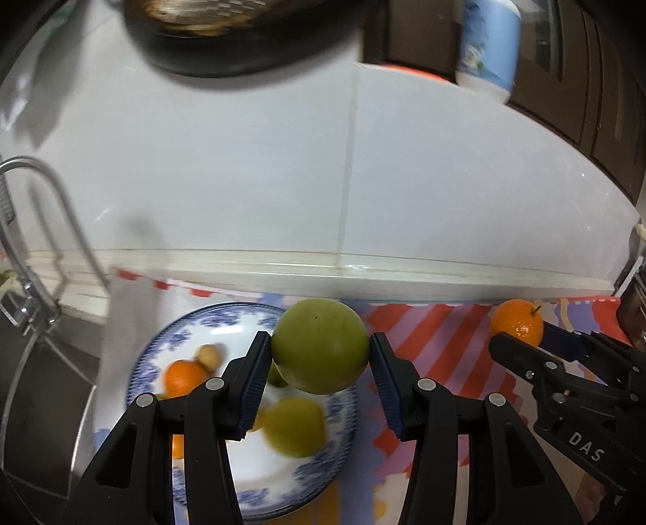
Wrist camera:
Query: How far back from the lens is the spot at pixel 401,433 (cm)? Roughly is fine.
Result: Maybe 6 centimetres.
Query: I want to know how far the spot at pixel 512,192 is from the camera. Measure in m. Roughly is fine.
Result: It's 0.19 metres away.
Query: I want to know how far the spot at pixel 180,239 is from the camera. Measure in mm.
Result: The depth is 246 millimetres.
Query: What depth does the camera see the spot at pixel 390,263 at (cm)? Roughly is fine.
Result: About 26 centimetres.
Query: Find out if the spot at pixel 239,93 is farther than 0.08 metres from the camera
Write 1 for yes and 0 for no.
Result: 1
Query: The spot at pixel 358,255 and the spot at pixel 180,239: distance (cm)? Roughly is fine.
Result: roughly 20 centimetres
